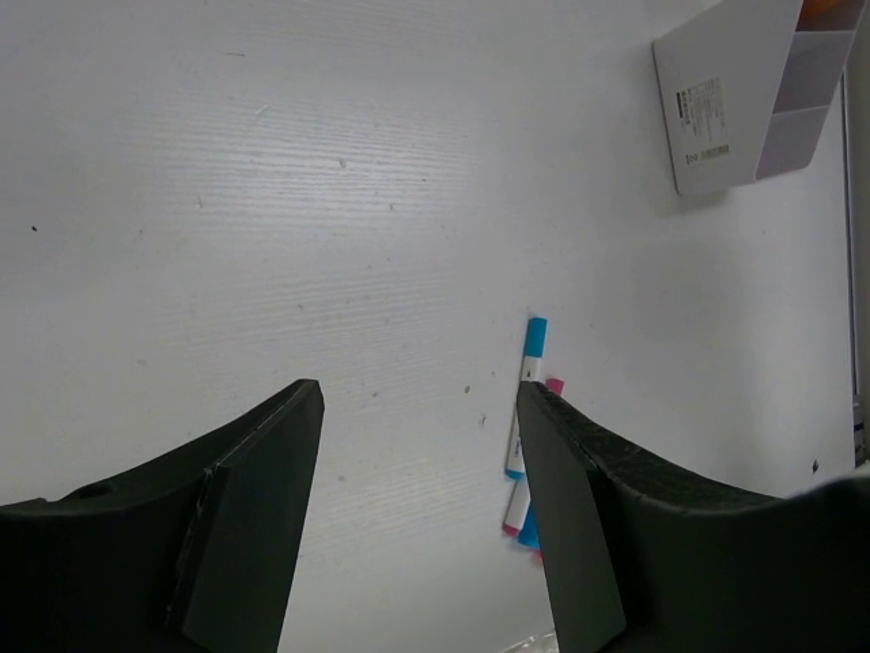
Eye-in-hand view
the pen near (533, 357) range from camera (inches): 15.8
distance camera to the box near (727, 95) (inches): 16.6
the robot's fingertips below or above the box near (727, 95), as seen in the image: below
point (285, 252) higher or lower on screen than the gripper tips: higher
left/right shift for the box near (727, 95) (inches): right by 9.4
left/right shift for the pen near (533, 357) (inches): right by 3.1
